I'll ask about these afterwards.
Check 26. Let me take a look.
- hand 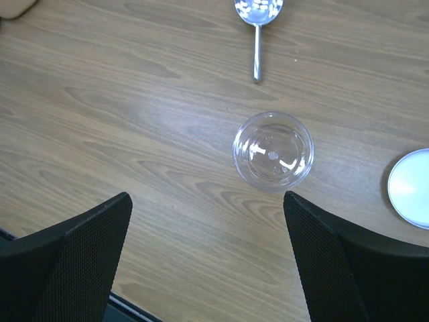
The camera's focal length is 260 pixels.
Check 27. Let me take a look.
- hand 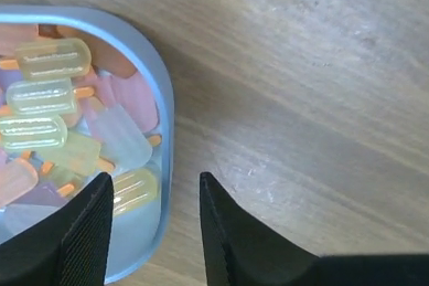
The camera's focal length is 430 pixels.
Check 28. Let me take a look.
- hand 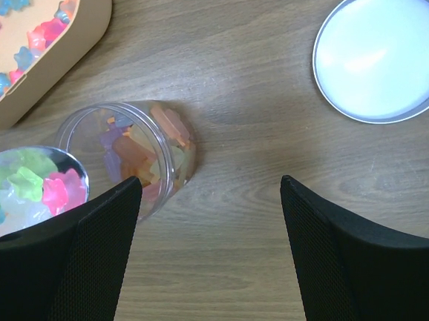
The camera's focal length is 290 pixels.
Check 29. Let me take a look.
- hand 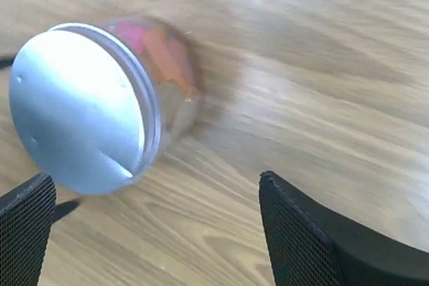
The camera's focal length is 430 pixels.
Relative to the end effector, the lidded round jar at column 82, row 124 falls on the left.
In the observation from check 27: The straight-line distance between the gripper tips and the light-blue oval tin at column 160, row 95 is 3.0 cm.
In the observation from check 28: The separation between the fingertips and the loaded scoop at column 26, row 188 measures 10.5 cm.
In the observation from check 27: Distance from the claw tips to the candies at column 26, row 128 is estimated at 6.2 cm.
